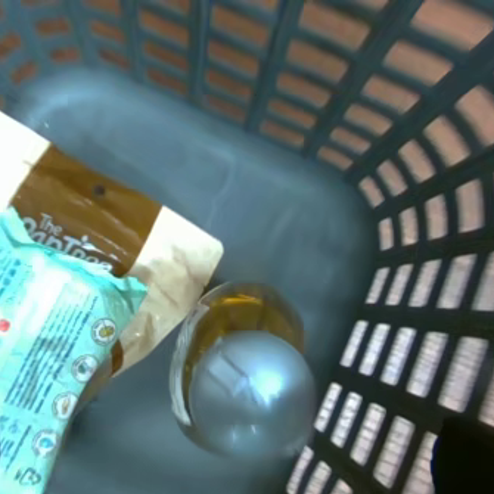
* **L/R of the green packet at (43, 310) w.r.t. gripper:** Left
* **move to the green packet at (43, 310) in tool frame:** 7.8 cm to the left, 4.5 cm down and 12.1 cm forward
